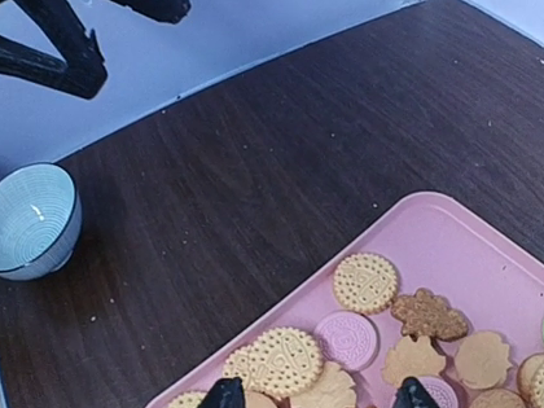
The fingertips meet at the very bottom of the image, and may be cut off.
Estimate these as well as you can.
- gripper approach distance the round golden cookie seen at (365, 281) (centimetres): 18.6
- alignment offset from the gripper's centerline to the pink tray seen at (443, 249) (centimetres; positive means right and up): (+10.2, -10.8)
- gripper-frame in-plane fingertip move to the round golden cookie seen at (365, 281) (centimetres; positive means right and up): (+3.7, -11.5)
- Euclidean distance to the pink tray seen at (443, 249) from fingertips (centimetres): 26.1
